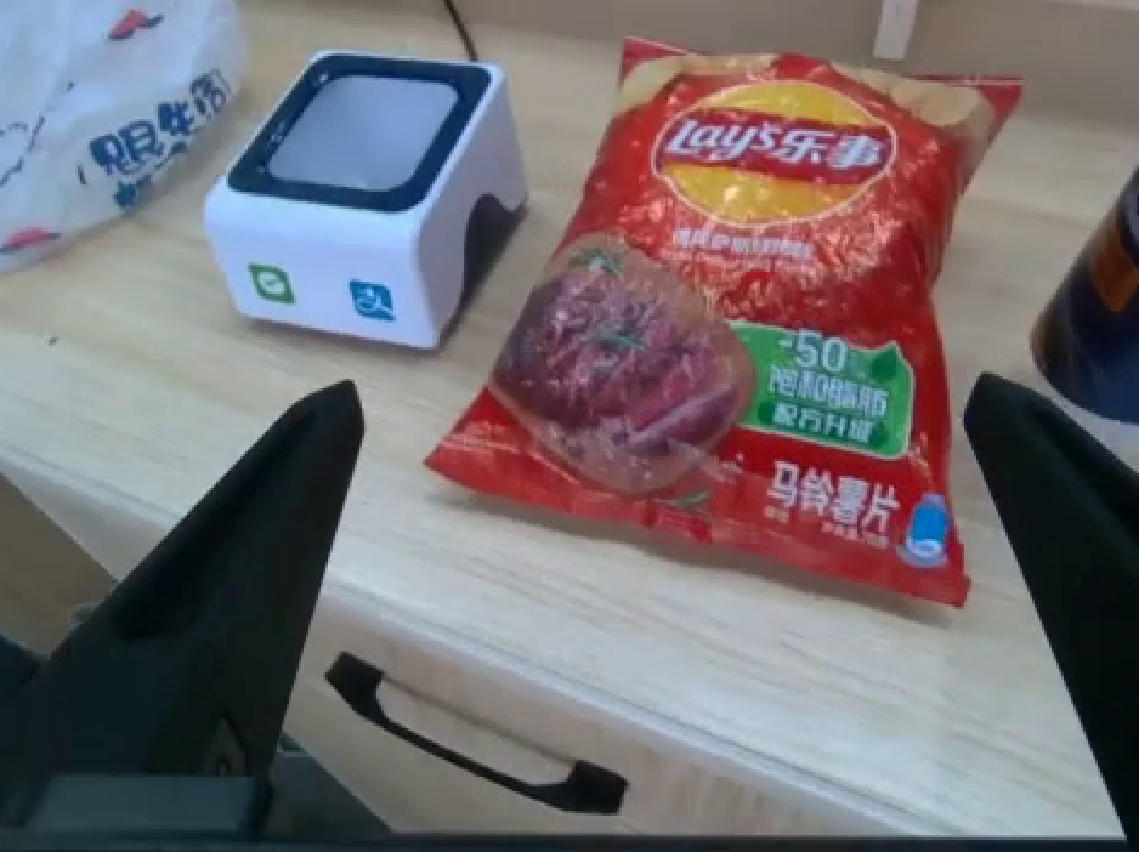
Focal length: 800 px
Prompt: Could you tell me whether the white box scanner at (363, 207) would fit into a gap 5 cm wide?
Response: No

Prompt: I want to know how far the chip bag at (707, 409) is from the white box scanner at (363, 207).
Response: Roughly 0.152 m

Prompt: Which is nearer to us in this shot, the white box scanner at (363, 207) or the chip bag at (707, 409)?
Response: The chip bag

